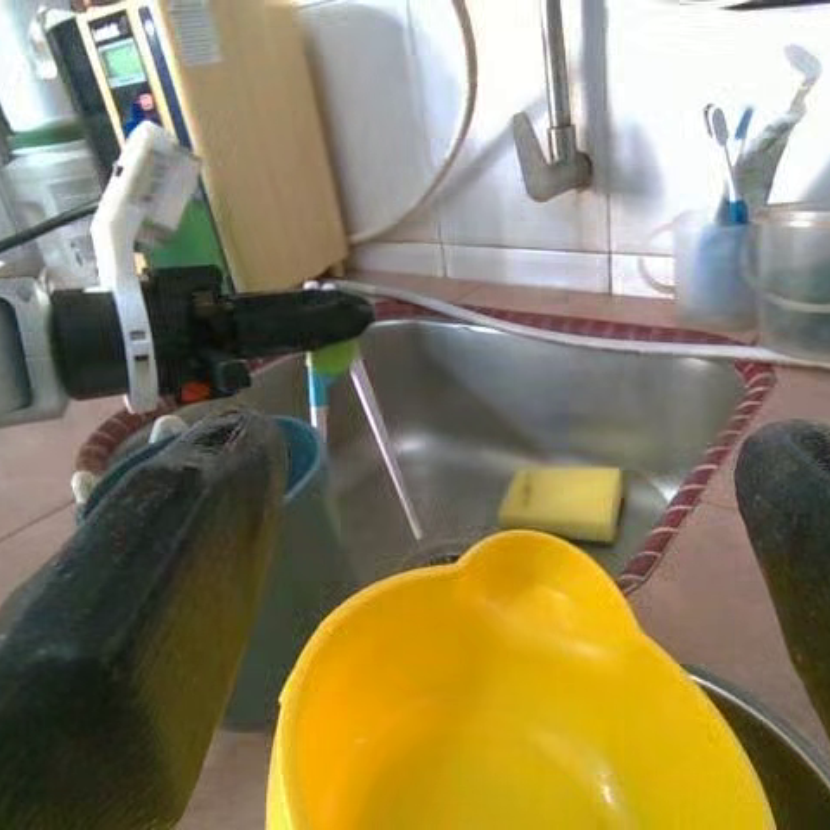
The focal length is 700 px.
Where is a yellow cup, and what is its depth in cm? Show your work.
Position in the image: (510, 709)
Edges: (287, 680), (692, 680)
Apparent span = 692 − 287 = 405 px
Actual span ≈ 10.1 cm
Depth = focal length × actual span ÷ apparent span = 700 × 10.1 ÷ 405 = 17.5 cm
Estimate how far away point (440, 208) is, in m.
0.709
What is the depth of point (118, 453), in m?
0.504
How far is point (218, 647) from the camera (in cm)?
7.3
